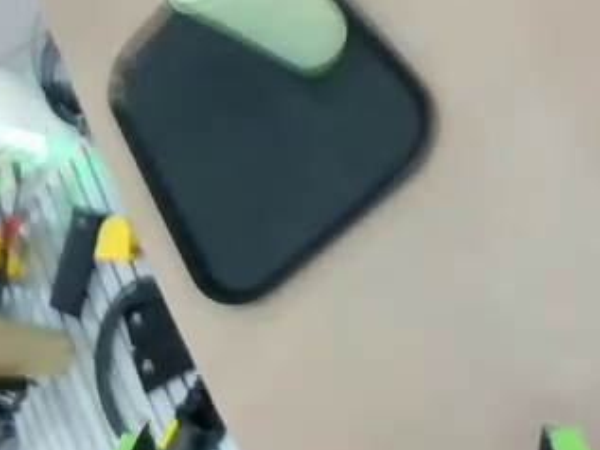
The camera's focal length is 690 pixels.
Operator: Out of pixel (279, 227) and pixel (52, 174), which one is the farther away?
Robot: pixel (52, 174)
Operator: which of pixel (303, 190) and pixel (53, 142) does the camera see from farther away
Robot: pixel (53, 142)
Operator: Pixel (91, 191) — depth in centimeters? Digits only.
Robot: 94.6
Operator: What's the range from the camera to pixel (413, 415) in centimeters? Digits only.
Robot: 49.3
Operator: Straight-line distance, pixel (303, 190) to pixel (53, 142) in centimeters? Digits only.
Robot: 56.0
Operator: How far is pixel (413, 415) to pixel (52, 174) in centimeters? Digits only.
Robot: 71.4
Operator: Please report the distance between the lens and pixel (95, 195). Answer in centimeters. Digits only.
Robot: 94.1
